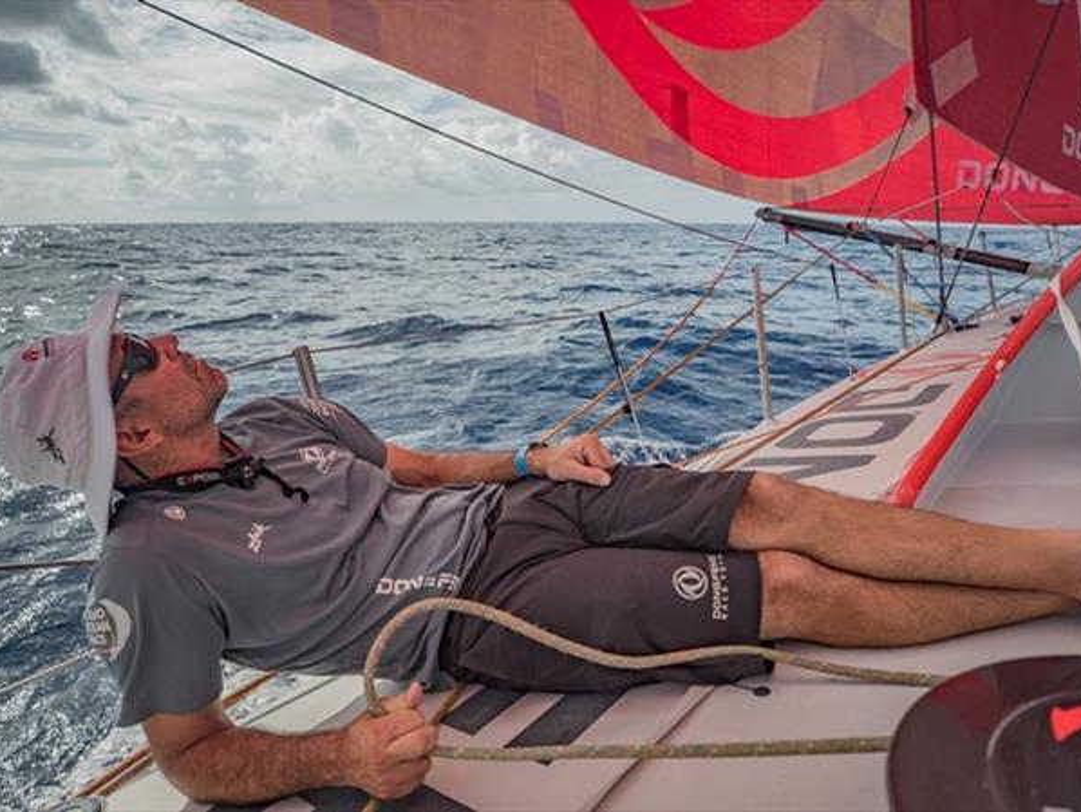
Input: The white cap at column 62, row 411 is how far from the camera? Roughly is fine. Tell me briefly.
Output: I'd estimate 4 feet.
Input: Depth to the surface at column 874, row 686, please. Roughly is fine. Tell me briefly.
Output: I'd estimate 4 feet.
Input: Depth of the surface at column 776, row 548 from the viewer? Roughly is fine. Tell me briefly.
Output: It's 4 feet away.
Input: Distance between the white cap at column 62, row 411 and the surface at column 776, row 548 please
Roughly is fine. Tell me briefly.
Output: It comes to 3 feet.
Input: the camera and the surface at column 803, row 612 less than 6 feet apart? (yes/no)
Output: Yes.
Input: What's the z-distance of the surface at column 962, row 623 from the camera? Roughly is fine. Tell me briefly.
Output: The surface at column 962, row 623 sits about 4 feet away.
